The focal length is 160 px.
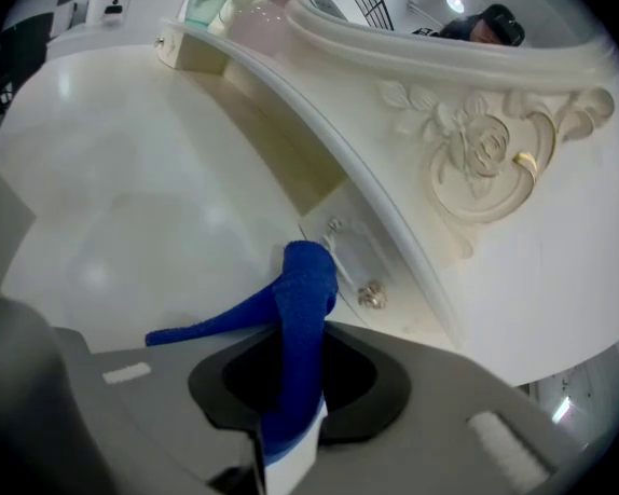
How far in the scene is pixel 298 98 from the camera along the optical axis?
0.302ft

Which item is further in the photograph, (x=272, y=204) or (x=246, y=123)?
(x=246, y=123)

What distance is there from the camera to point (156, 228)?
0.293 feet

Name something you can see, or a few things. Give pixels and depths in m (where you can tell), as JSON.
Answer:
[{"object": "blue cloth", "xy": [300, 319], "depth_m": 0.088}, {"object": "tabletop", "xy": [119, 214]}]

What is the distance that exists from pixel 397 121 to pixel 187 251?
245 millimetres

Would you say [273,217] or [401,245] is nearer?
[401,245]

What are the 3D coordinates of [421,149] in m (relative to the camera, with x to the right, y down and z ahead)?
(0.128, -0.110, 0.148)

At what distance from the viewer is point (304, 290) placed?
0.315 ft

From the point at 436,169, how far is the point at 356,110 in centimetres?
11.9

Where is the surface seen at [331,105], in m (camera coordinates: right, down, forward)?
(0.031, -0.188, 0.172)

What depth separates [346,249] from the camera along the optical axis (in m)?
0.13

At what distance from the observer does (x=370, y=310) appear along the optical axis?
0.456 ft

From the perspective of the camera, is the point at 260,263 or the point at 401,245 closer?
the point at 401,245

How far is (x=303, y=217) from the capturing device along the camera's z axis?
157 mm

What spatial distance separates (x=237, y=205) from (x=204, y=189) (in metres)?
0.03

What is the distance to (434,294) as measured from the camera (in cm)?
9.7

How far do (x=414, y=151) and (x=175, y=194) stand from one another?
0.803ft

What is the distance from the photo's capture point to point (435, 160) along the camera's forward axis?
0.471 feet
